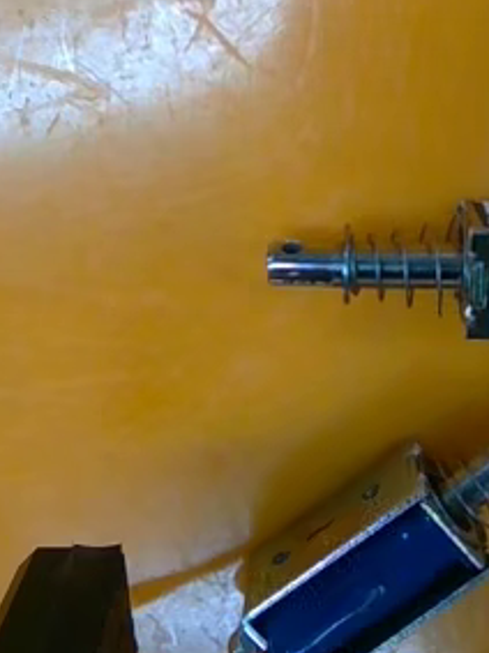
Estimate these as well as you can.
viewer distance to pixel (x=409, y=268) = 108 mm.
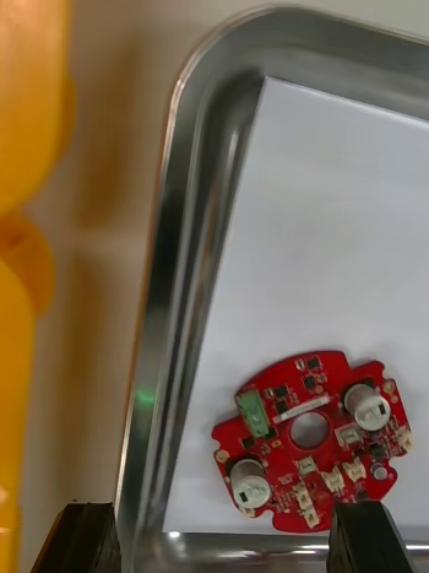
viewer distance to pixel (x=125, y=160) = 186 mm.
